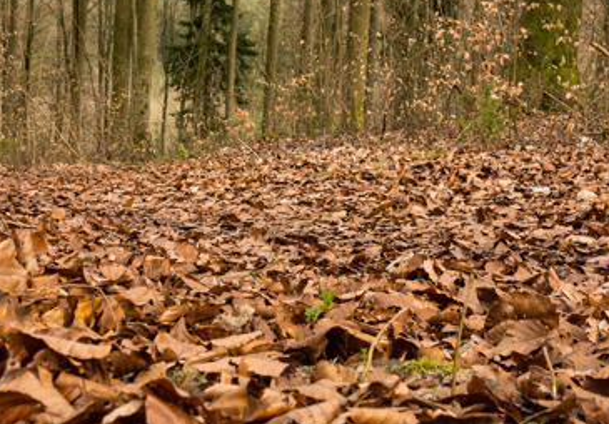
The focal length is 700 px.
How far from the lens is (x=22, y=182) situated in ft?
20.0

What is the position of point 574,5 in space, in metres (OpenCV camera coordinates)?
(2.44, -1.86, 5.95)

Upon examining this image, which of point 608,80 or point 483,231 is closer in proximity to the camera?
point 483,231

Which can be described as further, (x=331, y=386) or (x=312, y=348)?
(x=312, y=348)

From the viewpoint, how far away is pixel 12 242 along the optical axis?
1.83m

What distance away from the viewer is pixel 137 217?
11.7 ft

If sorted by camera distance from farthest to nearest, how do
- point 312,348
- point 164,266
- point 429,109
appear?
point 429,109, point 164,266, point 312,348

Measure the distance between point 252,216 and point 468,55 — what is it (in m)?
3.28

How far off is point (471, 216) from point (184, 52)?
22.5 m

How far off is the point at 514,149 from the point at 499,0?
1.33 metres

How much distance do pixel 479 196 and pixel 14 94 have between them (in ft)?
33.1

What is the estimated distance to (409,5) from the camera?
15.4 m

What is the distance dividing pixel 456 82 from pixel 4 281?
211 inches

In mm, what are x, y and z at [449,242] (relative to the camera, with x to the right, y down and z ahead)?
(507, 108, 2394)

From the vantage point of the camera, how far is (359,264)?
224cm

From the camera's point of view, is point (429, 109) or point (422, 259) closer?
point (422, 259)

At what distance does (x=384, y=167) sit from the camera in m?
5.11

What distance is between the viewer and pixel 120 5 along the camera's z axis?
1158 cm

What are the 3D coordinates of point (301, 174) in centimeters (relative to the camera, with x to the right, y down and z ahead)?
(-2, -29, 541)

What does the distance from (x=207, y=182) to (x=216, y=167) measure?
1.56 m

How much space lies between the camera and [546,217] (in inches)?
108

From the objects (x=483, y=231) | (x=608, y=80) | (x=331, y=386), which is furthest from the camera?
(x=608, y=80)

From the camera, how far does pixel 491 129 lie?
5.78 m
